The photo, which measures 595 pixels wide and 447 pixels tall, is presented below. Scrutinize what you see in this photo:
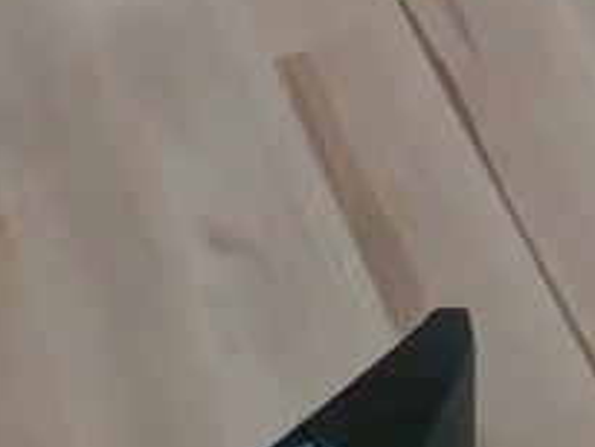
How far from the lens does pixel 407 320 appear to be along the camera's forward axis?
0.26m

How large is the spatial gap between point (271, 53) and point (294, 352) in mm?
94

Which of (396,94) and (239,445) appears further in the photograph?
(396,94)

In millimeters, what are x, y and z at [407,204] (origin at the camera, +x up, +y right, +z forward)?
(6, 32, 275)

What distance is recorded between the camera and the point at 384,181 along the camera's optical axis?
27.9cm

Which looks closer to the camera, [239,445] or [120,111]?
[239,445]

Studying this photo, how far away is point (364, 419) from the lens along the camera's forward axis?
0.08 m

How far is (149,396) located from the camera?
0.27 meters

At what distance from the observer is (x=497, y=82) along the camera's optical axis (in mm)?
283

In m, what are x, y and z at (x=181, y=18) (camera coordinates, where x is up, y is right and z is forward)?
(0.064, -0.034, 0.311)

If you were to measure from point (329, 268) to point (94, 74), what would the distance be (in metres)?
0.10

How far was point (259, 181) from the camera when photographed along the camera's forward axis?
0.942ft

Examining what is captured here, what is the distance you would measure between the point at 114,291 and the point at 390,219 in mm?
79

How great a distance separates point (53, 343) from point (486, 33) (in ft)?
0.50

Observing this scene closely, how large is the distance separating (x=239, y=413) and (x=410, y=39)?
12.2 cm

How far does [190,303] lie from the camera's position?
27.8 centimetres

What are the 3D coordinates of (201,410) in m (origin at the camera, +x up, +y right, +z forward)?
(-0.050, -0.024, 0.267)

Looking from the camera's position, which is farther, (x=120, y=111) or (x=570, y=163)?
(x=120, y=111)

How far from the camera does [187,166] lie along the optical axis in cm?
29.3

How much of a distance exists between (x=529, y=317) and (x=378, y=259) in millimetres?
46

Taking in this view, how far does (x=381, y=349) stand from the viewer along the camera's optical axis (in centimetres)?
26.3
